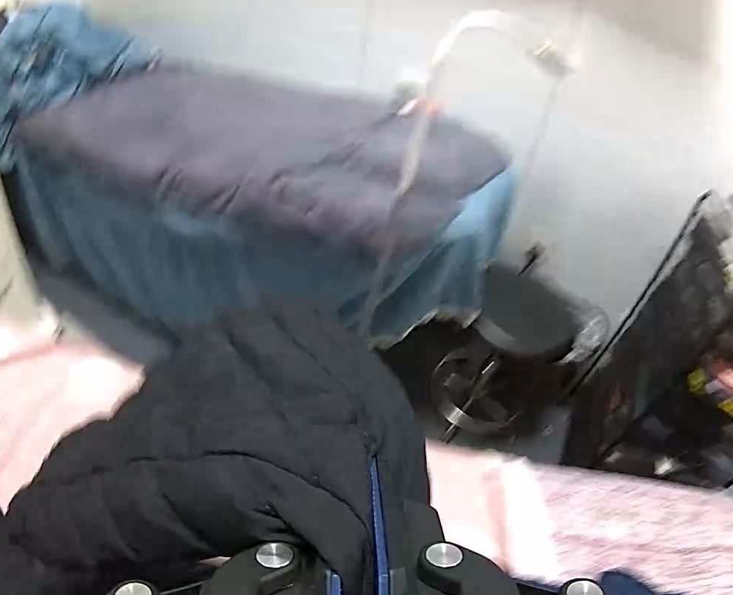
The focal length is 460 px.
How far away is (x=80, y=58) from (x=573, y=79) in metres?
1.673

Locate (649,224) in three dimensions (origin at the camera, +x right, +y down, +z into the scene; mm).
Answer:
(856, -250, 1197)

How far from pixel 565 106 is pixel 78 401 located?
52.80 inches

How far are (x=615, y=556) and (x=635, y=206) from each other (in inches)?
43.38

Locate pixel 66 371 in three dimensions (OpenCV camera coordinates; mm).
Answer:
(-414, 89, 531)

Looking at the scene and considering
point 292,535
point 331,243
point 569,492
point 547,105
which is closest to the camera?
point 292,535

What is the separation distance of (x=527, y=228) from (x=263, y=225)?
0.897 meters

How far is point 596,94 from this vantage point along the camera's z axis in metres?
1.100

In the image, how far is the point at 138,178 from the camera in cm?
97.4

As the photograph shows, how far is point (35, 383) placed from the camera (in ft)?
1.656

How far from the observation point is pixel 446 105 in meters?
1.317

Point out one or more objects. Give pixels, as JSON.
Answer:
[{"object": "sheet", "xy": [652, 520]}]

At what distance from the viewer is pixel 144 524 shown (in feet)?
0.330

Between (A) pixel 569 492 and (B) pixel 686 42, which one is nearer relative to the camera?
(A) pixel 569 492

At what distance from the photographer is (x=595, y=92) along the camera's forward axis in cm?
109.9

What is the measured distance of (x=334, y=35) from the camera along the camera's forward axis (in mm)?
1338

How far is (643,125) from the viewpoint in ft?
3.525

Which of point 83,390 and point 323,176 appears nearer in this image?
point 83,390
